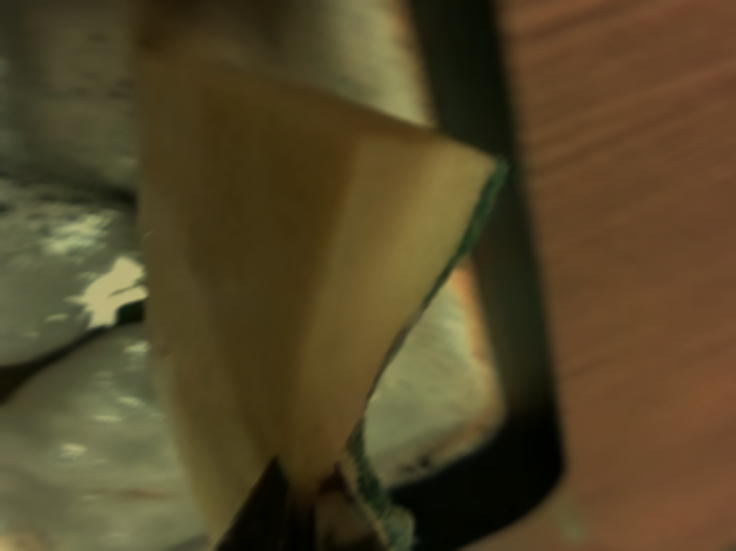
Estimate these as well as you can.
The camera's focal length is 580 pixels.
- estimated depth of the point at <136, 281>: 13.6 centimetres
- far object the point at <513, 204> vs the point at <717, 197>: the point at <717, 197>
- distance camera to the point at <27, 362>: 13.7 centimetres
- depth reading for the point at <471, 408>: 21.0 centimetres
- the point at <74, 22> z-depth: 10.2 centimetres
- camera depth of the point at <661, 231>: 20.3 centimetres
